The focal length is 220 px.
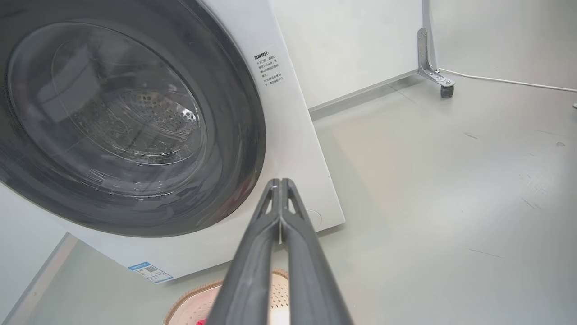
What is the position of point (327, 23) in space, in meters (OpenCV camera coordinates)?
(0.148, -0.602, 0.844)

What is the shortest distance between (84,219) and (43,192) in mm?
86

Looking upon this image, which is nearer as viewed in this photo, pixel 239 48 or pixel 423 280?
pixel 239 48

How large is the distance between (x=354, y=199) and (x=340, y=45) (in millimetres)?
632

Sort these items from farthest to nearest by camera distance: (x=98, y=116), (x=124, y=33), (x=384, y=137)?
1. (x=384, y=137)
2. (x=98, y=116)
3. (x=124, y=33)

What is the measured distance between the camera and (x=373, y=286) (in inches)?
20.06

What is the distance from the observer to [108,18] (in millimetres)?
278

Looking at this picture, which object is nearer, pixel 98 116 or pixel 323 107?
pixel 98 116

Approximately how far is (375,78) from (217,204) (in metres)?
0.91

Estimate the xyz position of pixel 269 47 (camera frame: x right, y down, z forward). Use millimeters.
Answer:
(-30, -198, 328)

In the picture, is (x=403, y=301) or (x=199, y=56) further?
(x=403, y=301)

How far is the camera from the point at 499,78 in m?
0.88

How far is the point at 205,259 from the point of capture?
62.3 cm

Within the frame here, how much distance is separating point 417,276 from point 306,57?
33.95 inches

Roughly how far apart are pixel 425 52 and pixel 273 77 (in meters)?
0.93

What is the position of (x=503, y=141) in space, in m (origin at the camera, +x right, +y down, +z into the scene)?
(0.659, -0.120, 0.663)

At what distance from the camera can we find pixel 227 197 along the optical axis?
0.44 m

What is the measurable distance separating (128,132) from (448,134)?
93.6 cm

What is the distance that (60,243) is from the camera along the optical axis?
1067 mm

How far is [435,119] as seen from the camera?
2.777ft

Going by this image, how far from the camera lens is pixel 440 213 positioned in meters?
0.58

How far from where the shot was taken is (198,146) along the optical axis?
422 millimetres

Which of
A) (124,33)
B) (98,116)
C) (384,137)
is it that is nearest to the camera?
(124,33)
